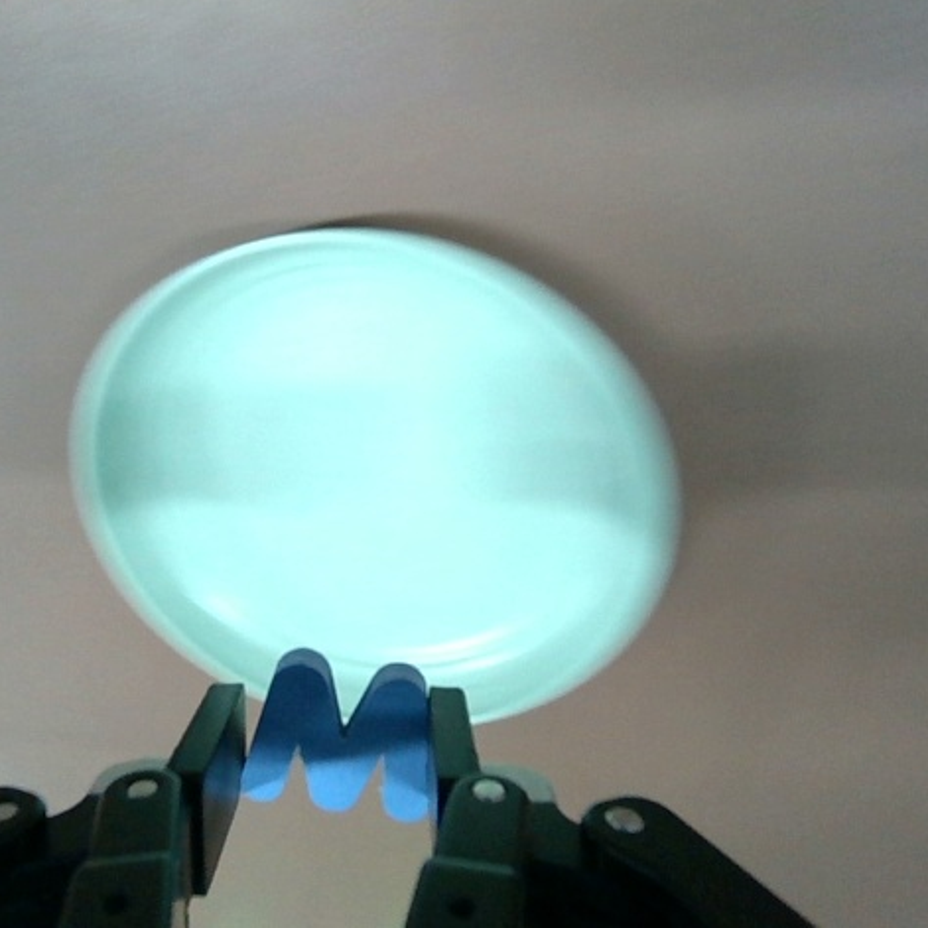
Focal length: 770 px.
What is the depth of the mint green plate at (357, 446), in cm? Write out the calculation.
True size ≈ 19.8 cm
Opposite edges: (72, 453), (676, 490)
Apparent size = √((676 - 72)² + (490 - 453)²) = 605 px
Distance from the camera = focal length × true size / apparent size = 770 × 19.8 / 605 = 25.2 cm
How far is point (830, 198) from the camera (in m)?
0.207
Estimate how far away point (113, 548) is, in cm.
28.3
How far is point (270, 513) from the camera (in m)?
0.289
